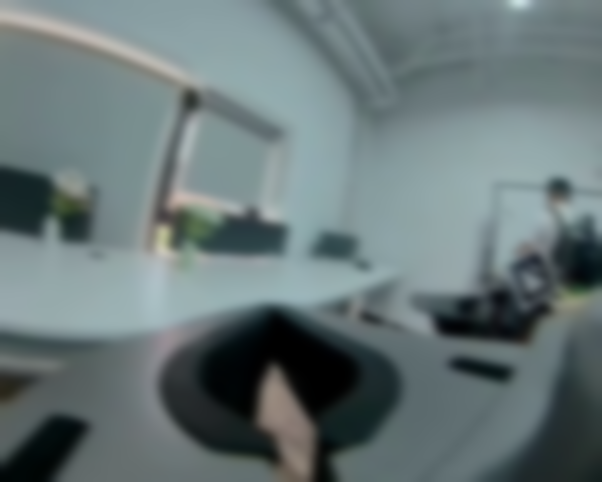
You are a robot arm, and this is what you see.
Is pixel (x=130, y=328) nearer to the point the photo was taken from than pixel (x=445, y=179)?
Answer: Yes
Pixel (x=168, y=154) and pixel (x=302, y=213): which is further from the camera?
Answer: pixel (x=302, y=213)
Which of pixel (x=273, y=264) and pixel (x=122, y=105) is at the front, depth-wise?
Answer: pixel (x=122, y=105)
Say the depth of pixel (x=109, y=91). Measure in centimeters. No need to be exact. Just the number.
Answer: 50
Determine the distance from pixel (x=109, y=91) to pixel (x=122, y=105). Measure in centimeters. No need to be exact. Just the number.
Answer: 10
